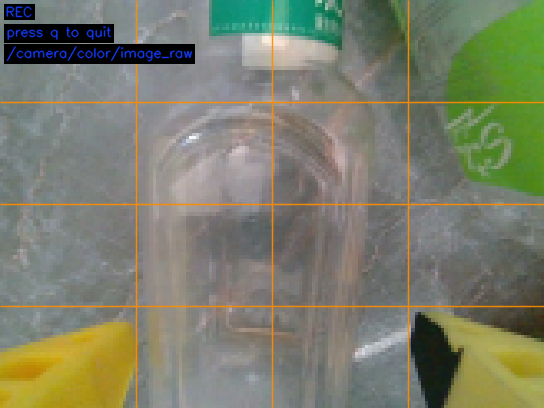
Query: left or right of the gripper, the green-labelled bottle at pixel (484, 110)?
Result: right
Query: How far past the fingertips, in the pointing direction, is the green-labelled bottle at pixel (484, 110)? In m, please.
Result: 0.013
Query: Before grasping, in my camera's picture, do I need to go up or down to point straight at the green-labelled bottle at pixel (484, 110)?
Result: up
